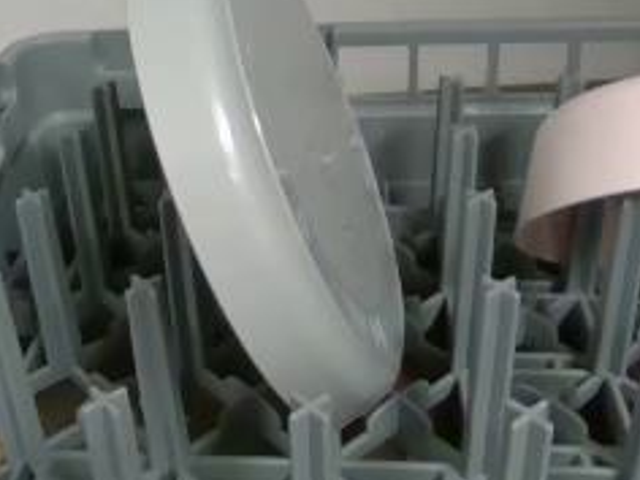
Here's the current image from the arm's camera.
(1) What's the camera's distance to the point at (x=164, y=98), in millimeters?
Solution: Looks like 217 mm.
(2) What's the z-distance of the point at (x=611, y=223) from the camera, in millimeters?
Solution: I'd estimate 328 mm.
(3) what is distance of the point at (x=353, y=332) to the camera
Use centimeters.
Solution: It's about 25.0 cm away.
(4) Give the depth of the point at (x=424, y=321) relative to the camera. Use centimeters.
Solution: About 38.5 cm from the camera.
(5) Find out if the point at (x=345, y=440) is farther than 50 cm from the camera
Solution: no
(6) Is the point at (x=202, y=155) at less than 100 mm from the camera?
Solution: no
